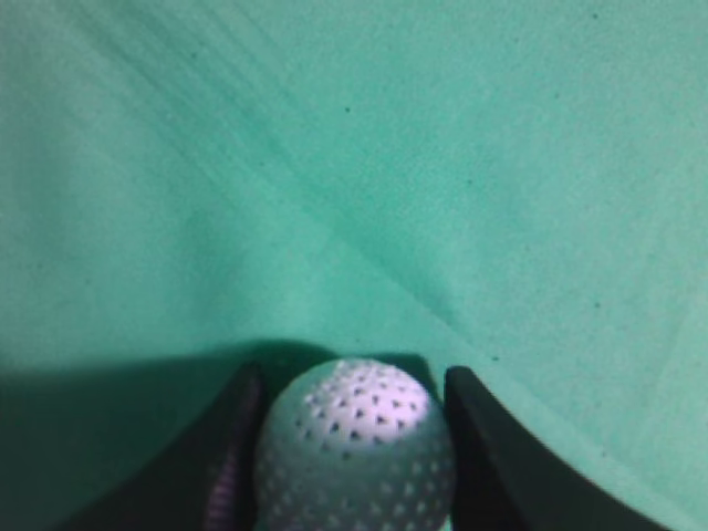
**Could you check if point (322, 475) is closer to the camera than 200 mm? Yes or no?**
yes

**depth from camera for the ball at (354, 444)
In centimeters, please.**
I'd say 9.7 cm.

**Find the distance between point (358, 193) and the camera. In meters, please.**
I'd say 0.133 m.

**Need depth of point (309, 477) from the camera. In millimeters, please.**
Point (309, 477) sits about 95 mm away.

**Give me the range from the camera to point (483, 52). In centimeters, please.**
It's roughly 13.6 cm from the lens.

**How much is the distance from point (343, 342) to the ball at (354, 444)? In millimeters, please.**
It's about 39 mm.

